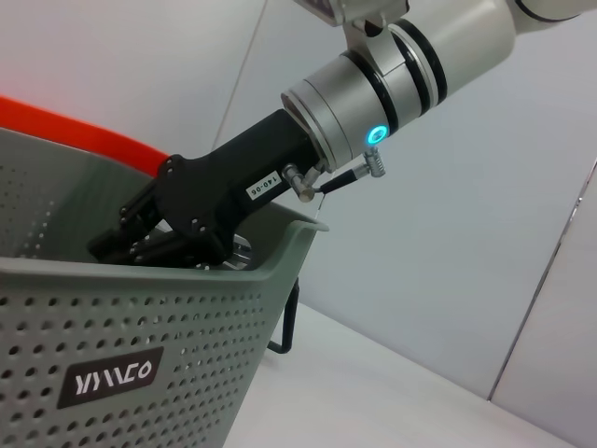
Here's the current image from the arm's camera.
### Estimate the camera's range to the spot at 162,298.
27.5 cm

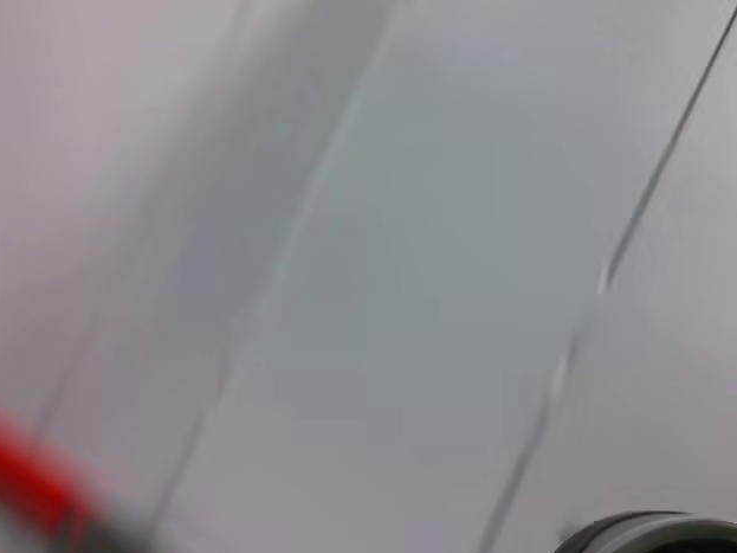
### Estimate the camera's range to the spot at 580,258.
92.2 cm

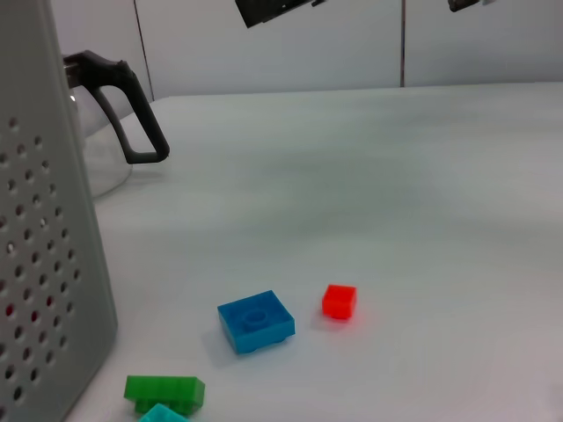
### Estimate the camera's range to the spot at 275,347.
27.3 cm

